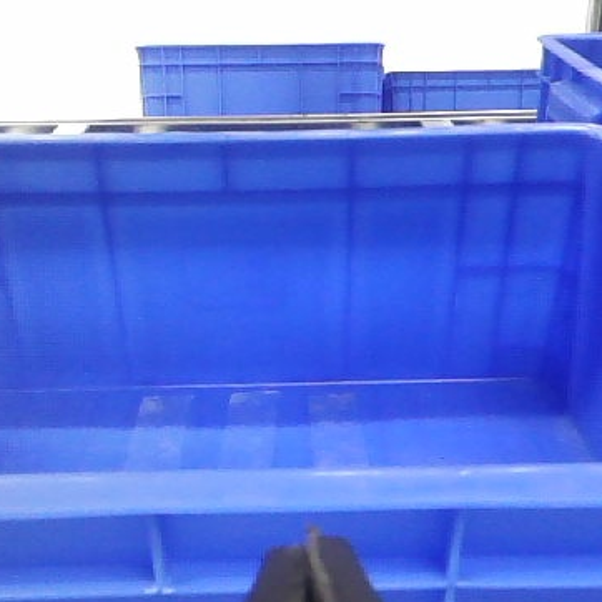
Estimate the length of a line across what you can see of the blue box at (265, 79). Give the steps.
Real size ≈ 39.4 cm
Endpoints: (142, 81), (381, 78)
Size in the image = √((381 − 142)² + (81 − 78)²) = 239 px
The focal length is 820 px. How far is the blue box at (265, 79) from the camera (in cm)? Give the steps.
Depth = focal length × real size ÷ size in the image = 820 × 39.4 ÷ 239 = 135.2 cm
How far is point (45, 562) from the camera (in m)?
0.190
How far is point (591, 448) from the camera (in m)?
0.455
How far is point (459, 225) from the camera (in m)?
0.472
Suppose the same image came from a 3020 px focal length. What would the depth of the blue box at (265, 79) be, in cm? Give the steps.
Depth = focal length × real size ÷ size in the image = 3020 × 39.4 ÷ 239 = 497.9 cm
